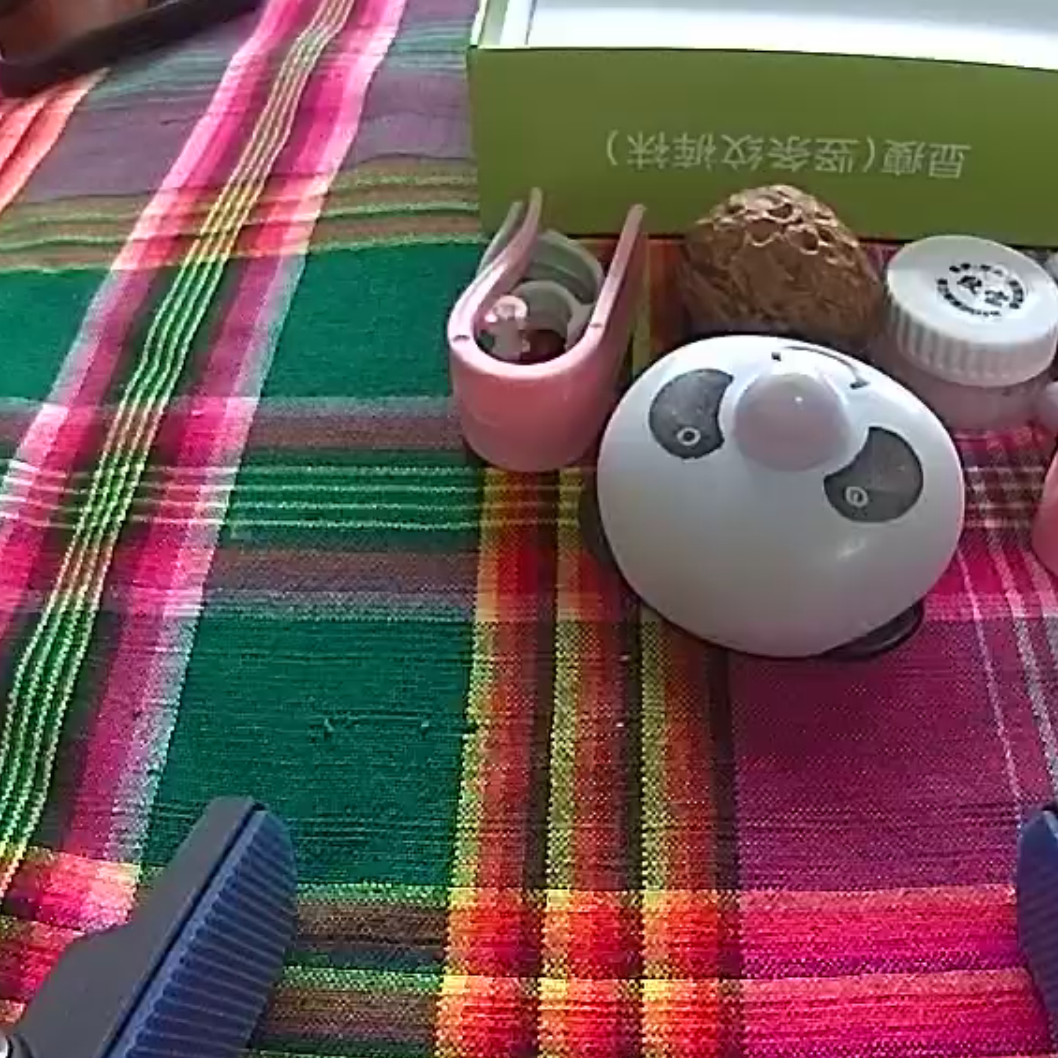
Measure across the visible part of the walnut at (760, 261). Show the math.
Physical span: about 2.7 cm
Edge pixels: (684, 252), (881, 276)
Span in pixels = sqrt((881 - 684)^2 + (276 - 252)^2) = 198 px
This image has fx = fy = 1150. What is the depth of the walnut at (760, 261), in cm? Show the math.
Distance = focal length * physical span / span in pixels = 1150 * 2.7 / 198 = 15.7 cm
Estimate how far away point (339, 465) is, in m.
0.16
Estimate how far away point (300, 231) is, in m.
0.20
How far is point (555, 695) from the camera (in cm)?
13.4
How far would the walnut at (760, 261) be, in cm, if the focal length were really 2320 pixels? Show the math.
Distance = focal length * physical span / span in pixels = 2320 * 2.7 / 198 = 31.6 cm
